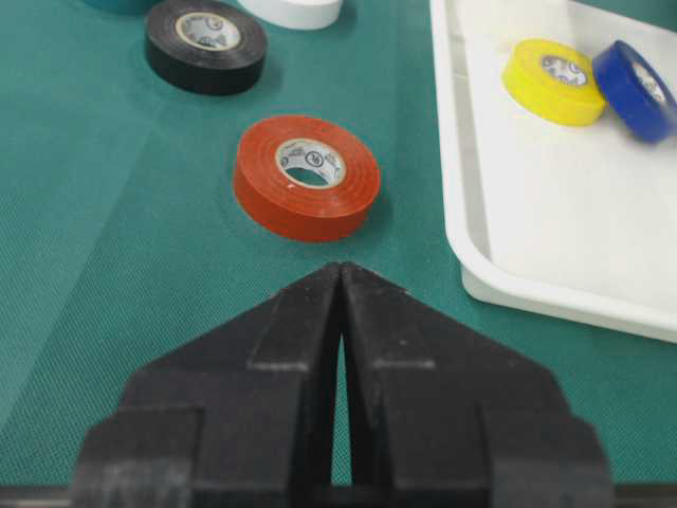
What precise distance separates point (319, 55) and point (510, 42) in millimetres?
167

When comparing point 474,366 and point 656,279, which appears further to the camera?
point 656,279

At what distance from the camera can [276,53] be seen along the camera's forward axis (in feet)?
1.456

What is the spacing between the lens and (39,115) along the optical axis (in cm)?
35.1

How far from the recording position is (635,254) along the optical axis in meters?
0.404

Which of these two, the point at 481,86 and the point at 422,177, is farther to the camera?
the point at 481,86

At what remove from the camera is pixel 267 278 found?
0.320m

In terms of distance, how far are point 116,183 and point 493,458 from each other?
0.978 feet

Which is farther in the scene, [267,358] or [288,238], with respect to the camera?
[288,238]

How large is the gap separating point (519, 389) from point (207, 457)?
0.119 ft

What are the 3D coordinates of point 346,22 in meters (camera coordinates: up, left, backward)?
(0.173, -0.009, -0.492)

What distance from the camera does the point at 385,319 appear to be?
0.106 m

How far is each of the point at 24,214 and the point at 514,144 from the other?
0.296 metres

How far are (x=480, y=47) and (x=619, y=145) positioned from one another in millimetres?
126

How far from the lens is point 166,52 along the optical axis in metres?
0.386

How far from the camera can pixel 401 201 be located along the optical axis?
1.249ft

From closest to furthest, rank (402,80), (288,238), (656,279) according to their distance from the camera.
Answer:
(288,238)
(656,279)
(402,80)

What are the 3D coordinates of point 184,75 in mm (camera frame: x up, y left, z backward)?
(107, 85, -390)

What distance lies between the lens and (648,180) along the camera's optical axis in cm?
46.0

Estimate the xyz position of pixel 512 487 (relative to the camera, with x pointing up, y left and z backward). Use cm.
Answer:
(-2.2, -1.7, -6.6)

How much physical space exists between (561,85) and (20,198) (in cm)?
35.3

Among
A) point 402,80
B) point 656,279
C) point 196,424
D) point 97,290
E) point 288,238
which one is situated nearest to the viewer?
point 196,424

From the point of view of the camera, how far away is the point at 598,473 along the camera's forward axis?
67 mm
